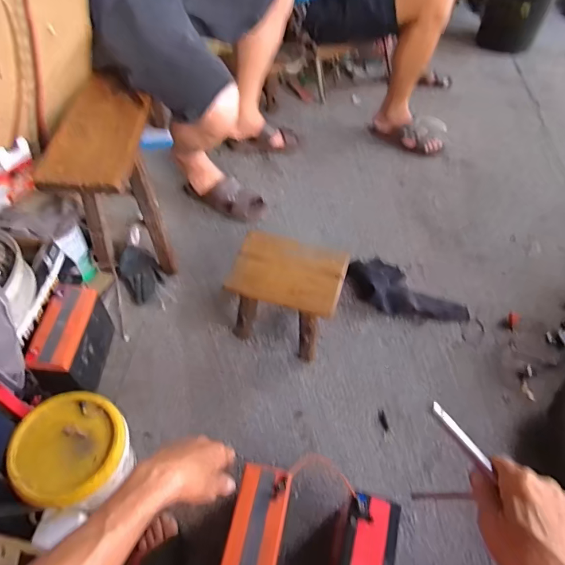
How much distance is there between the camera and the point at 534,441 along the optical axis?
0.848m

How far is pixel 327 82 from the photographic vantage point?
1.662 meters

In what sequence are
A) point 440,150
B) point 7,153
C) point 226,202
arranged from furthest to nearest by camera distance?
point 440,150 → point 226,202 → point 7,153

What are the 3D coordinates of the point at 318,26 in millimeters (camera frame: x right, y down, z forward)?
(123, -866, 1446)

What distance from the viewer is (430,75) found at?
1.778m

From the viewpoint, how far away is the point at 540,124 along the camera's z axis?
1747 mm

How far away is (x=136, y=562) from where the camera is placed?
685 mm

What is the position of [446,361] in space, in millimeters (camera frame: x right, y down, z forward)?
(393, 190, 995)

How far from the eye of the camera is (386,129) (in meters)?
1.490

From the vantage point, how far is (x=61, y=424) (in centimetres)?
67.6

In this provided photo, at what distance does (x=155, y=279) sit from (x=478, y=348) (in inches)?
31.92

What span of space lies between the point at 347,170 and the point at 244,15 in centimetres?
55.1

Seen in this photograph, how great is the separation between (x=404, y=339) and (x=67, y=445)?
744 mm

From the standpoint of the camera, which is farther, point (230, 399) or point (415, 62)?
point (415, 62)

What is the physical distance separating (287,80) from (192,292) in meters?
1.130

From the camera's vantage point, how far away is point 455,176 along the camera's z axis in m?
1.385

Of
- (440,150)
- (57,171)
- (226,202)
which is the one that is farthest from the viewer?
(440,150)

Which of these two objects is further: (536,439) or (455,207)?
(455,207)

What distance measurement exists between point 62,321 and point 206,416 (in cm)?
34.5

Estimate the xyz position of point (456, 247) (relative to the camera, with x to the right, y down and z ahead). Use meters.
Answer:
(0.501, -0.099, 1.203)

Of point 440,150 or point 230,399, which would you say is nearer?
point 230,399

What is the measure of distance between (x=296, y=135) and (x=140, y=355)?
0.922 metres

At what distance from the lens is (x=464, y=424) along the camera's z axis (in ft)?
2.947
